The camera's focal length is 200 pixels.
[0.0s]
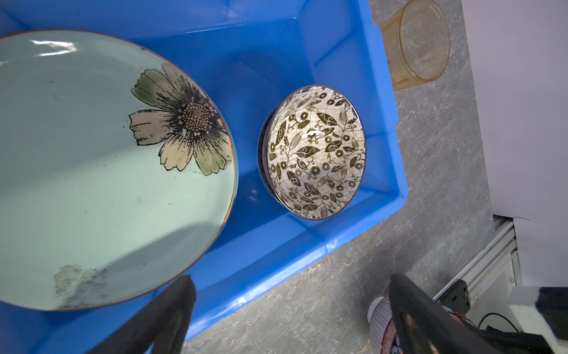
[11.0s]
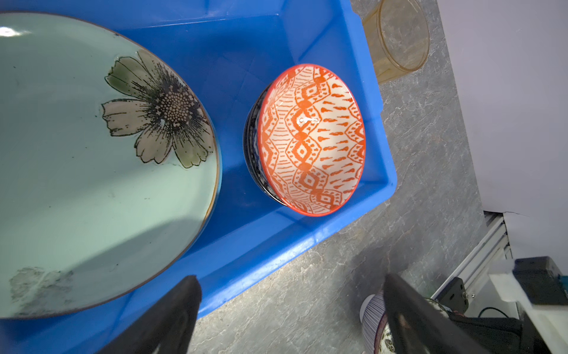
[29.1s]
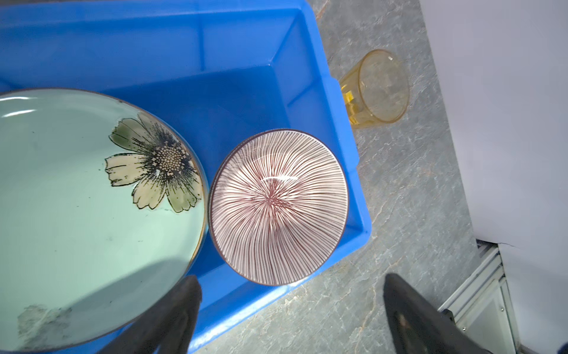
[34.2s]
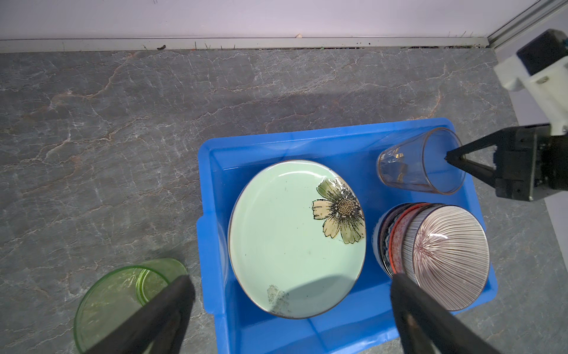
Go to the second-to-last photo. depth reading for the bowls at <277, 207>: 203 mm
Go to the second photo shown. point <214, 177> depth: 185 mm
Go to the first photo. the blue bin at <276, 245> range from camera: 192 mm
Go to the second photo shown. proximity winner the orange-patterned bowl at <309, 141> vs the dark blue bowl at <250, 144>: the dark blue bowl
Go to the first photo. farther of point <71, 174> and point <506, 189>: point <506, 189>
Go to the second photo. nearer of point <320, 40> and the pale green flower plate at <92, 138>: the pale green flower plate at <92, 138>
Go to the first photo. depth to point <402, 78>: 225 mm
